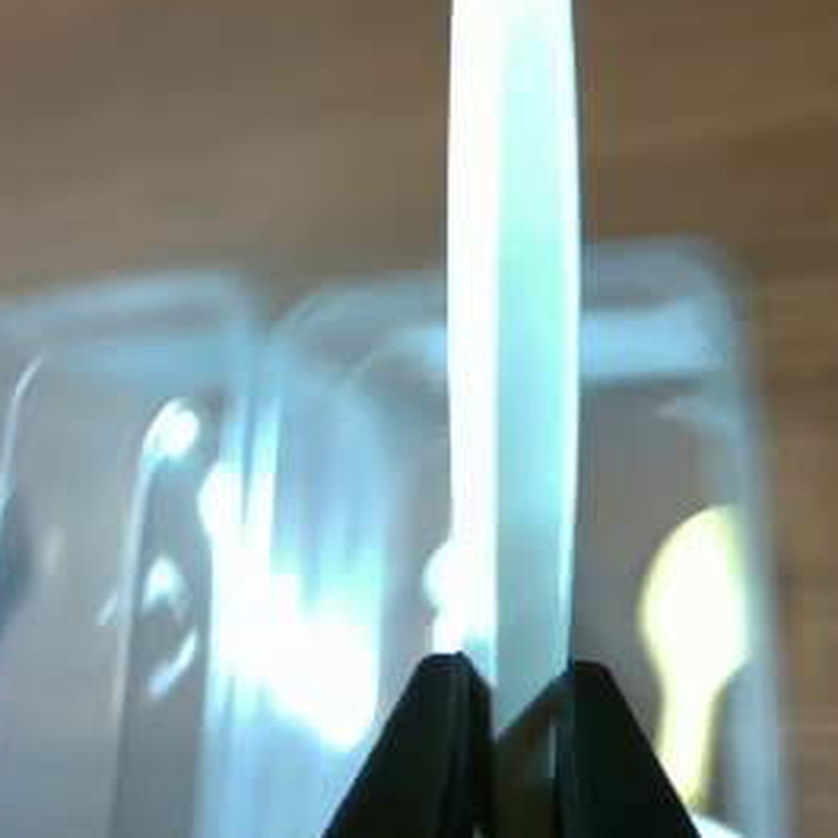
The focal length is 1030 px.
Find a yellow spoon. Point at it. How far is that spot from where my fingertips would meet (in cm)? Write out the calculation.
Where the fingertips would meet: at (512, 707), depth ≈ 9.5 cm
Yellow spoon: at (696, 591), depth ≈ 32.7 cm
Forward = object depth − fingertip depth = 32.7 − 9.5 = 23.2 cm
Right of the fingertips ≈ 5.8 cm
Down from the fingertips ≈ 4.8 cm
Total distance = √(forward² + right² + down²) = √(23.2² + 5.8² + 4.8²) = 24.4 cm
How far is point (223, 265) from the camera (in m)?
0.432
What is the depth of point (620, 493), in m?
0.345
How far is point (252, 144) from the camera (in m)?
0.446
